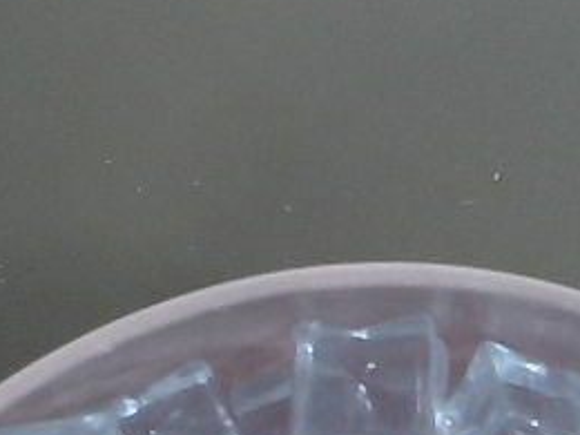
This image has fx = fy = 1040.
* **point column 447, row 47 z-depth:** 263 millimeters
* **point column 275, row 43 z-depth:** 264 millimeters
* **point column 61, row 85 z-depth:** 263 millimeters
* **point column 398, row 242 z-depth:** 255 millimeters
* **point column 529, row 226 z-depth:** 255 millimeters
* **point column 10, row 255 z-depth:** 256 millimeters
